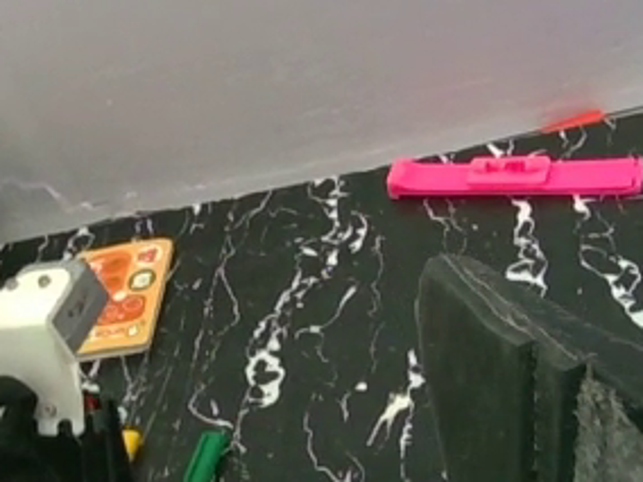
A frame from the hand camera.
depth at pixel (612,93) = 62 centimeters.
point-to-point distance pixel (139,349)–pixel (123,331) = 2 centimeters.
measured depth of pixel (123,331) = 60 centimeters.
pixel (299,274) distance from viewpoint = 60 centimeters.
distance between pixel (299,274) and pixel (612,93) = 24 centimeters.
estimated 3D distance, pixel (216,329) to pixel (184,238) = 11 centimeters.
